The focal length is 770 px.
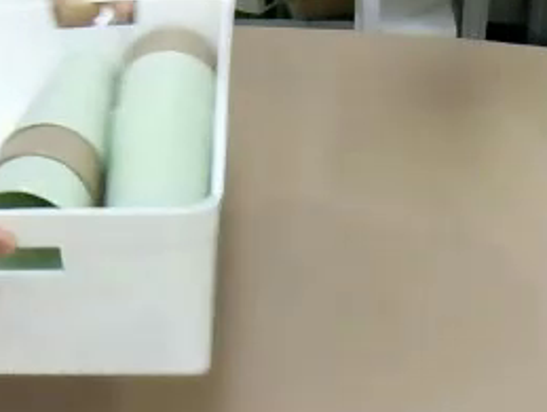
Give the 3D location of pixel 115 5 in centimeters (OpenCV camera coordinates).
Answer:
(-13.6, -17.8, 64.9)

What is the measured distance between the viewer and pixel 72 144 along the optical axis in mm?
489

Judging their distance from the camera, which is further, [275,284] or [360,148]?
[360,148]

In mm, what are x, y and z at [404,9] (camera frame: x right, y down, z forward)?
(390, -600, 2254)

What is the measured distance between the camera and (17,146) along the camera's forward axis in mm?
479

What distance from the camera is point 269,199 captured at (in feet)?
2.567

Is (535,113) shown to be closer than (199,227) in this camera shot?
No

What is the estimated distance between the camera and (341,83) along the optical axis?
3.151ft

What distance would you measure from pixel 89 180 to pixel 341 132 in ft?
1.468

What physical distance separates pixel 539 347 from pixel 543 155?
291mm

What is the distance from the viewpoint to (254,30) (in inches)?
43.02

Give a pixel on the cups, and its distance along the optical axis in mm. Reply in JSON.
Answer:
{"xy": [102, 127], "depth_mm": 532}

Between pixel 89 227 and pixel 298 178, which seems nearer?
pixel 89 227

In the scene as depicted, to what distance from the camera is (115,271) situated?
15.88 inches

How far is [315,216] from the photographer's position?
758 mm

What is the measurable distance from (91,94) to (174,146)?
10.9 centimetres

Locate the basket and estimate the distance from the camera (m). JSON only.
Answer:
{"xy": [68, 286], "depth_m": 0.408}

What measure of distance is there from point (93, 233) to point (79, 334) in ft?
0.252

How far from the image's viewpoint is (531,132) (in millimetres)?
862
